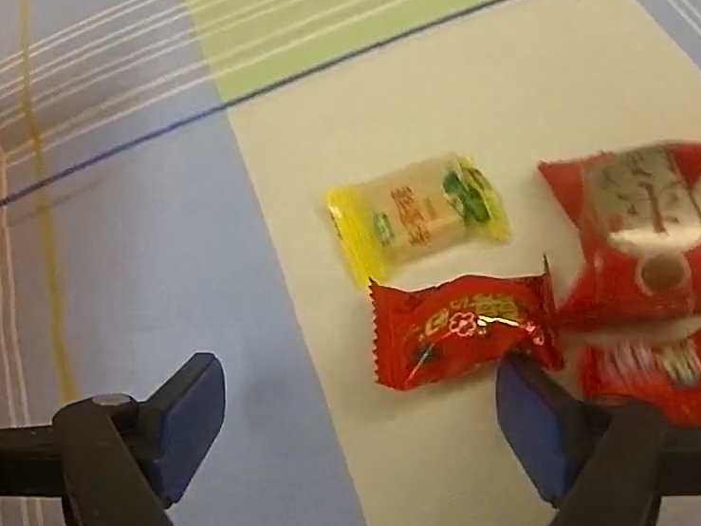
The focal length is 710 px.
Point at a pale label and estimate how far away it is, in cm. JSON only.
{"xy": [651, 241], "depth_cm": 14.8}
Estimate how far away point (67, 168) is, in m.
0.23
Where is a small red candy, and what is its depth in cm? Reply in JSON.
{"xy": [662, 371], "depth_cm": 14.4}
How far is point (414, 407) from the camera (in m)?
0.17
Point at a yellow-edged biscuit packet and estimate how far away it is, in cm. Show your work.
Pixel: (418, 217)
Edge pixels: (339, 243), (496, 191)
Span in pixels = sqrt((496 - 339)**2 + (243 - 191)**2) = 165 px
True span ~ 4.6 cm
Depth = focal length * true span / span in pixels = 710 * 4.6 / 165 = 19.8 cm
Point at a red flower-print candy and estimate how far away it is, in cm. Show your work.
Pixel: (461, 331)
Edge pixels: (373, 337), (556, 324)
Span in pixels = sqrt((556 - 373)**2 + (337 - 324)**2) = 183 px
True span ~ 4.4 cm
Depth = focal length * true span / span in pixels = 710 * 4.4 / 183 = 17.1 cm
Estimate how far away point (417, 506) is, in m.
0.15
